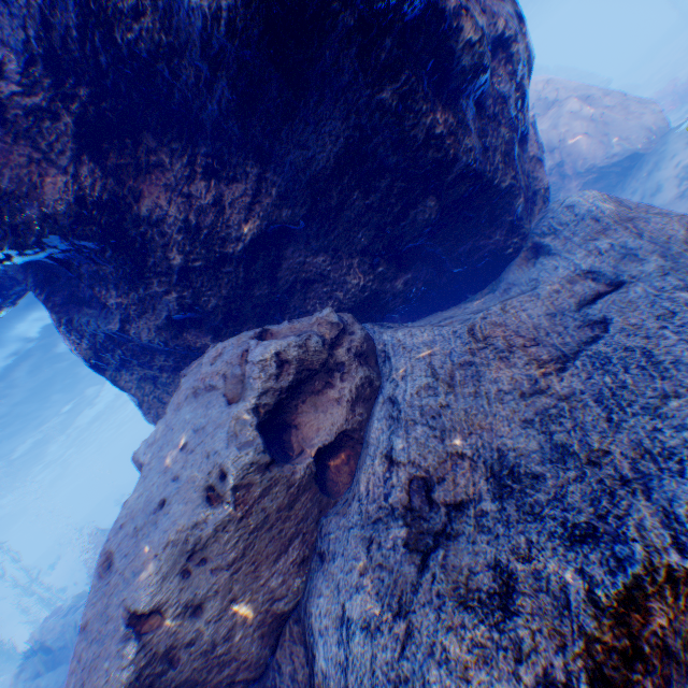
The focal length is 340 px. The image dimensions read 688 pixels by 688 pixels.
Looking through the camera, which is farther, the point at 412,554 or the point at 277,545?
the point at 277,545

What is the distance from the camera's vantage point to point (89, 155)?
2.87 m

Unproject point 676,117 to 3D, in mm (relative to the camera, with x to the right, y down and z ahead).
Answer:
(15120, -10283, 15633)

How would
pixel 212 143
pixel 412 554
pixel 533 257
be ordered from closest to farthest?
1. pixel 412 554
2. pixel 212 143
3. pixel 533 257

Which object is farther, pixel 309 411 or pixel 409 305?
pixel 409 305

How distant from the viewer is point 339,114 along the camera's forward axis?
3045 millimetres

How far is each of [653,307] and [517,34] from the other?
3.13 metres

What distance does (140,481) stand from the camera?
11.4ft

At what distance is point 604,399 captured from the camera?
2.28 meters

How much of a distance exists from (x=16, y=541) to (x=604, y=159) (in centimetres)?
11029

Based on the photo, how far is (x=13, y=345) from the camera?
48.6 feet

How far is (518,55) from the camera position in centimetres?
366

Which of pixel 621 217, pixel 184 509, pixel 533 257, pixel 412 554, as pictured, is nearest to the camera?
pixel 412 554

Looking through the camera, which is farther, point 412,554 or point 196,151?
point 196,151

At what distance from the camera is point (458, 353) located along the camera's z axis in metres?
3.47

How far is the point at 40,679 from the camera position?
9.87 metres

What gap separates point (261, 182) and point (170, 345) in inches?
89.4

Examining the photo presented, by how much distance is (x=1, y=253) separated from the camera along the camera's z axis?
2.94 meters

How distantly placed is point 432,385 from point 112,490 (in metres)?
60.4

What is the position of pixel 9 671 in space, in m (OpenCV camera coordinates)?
(-16.53, 16.16, 16.98)

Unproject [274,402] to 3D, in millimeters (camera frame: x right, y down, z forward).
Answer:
(-693, 585, 3438)

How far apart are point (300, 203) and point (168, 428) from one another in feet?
9.29

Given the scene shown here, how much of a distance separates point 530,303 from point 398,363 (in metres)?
1.53
